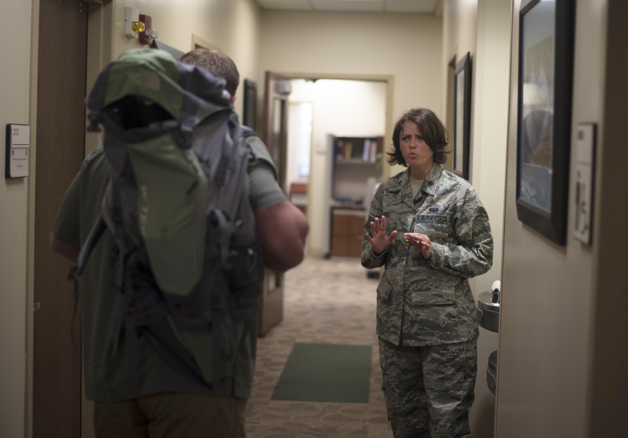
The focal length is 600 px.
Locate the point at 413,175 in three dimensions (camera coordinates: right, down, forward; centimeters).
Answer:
(41, -18, 246)

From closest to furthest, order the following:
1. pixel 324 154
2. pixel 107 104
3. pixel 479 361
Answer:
pixel 107 104
pixel 479 361
pixel 324 154

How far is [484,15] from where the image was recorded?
112 inches

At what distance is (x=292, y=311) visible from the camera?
5.84 meters

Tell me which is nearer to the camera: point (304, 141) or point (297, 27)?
point (297, 27)

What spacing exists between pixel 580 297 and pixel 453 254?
1216mm

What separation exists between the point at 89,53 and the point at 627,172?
2.31 m

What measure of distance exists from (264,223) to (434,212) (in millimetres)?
1198

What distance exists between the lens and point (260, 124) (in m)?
5.57

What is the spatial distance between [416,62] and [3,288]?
4.69m

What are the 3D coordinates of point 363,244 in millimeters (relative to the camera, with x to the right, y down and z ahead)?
(210, 107, 2518)

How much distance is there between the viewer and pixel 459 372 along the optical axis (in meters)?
2.29

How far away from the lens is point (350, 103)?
29.5 feet

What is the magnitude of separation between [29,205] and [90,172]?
85 centimetres

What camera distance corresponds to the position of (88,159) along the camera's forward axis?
134 cm

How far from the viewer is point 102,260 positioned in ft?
4.15

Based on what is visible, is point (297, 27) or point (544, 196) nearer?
point (544, 196)

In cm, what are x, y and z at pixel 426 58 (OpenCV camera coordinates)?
(108, -155, 577)

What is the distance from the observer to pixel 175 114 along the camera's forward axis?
1.14 m

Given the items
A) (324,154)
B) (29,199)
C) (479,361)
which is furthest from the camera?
(324,154)

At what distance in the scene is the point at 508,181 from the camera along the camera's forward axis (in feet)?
5.95

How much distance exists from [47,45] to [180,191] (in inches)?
60.2
